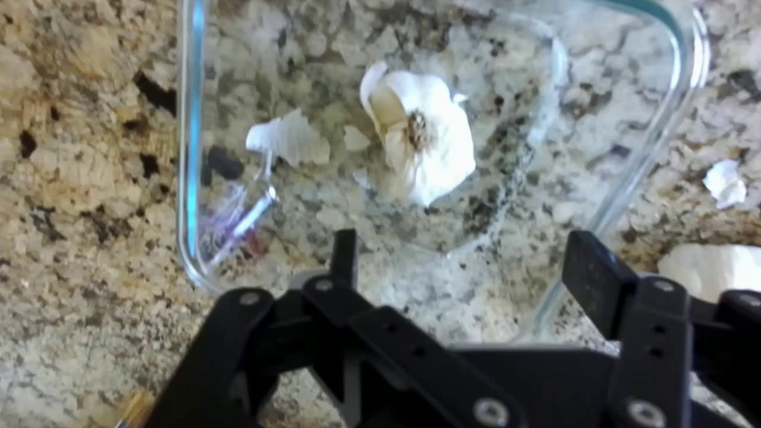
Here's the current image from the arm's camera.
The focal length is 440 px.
The large smooth garlic at <416, 113> measures 4 cm across.
The overall length of the large smooth garlic at <416, 113> works out to 6 cm.
The camera is separated from the large smooth garlic at <416, 113> by 18 cm.
